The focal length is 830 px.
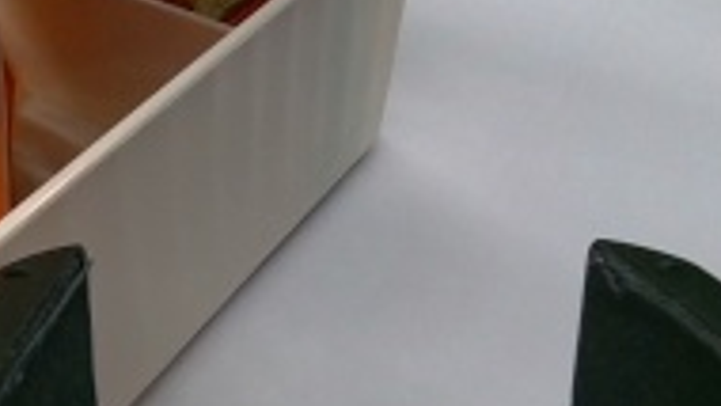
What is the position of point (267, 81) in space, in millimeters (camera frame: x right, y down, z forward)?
(-21, -26, 181)

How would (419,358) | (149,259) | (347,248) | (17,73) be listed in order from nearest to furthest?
(149,259), (419,358), (347,248), (17,73)

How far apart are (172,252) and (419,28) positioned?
187 mm

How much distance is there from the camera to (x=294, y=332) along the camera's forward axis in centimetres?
22.4

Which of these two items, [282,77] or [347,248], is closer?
[282,77]

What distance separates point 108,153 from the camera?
13.8cm

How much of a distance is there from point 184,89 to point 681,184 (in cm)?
18.6

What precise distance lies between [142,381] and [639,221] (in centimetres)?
16.0

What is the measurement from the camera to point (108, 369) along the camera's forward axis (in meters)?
0.174

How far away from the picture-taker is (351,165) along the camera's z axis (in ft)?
0.849

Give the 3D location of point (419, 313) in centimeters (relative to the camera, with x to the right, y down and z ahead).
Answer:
(1.6, 3.1, 23.2)

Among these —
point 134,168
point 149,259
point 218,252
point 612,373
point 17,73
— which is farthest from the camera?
point 17,73

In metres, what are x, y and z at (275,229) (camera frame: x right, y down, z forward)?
(-0.024, 0.007, 0.226)

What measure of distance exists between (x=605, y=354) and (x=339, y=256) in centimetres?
15.4

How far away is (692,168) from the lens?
284 mm

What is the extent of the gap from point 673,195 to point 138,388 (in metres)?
0.179

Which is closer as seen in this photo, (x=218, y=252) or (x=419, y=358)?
(x=218, y=252)

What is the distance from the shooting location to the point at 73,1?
0.782 ft

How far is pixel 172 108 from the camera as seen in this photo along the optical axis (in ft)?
0.495

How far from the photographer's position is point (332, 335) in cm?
22.4

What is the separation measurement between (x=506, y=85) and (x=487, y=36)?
0.104 feet

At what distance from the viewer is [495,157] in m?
0.282
